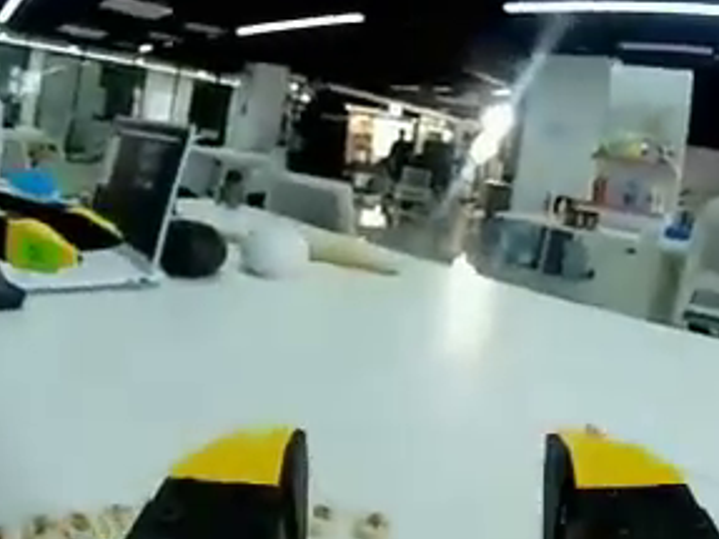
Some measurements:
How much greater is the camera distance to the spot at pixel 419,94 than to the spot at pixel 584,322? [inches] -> 153.7 inches
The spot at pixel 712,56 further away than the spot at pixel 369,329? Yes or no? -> yes
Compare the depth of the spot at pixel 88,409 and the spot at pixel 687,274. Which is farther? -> the spot at pixel 687,274
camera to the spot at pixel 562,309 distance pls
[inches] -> 40.4 inches
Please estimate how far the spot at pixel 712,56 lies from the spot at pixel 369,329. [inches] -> 202.0 inches
